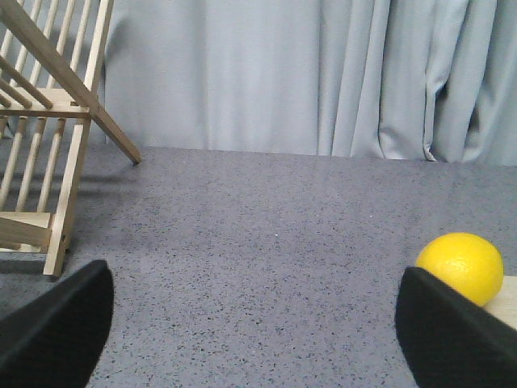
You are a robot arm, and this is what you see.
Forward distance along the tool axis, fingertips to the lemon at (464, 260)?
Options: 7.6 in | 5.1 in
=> 7.6 in
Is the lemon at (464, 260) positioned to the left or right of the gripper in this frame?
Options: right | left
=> right
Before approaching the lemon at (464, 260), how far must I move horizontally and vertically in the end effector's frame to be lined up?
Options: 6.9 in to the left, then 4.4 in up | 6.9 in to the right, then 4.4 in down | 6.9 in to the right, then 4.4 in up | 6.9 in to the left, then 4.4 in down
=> 6.9 in to the right, then 4.4 in down
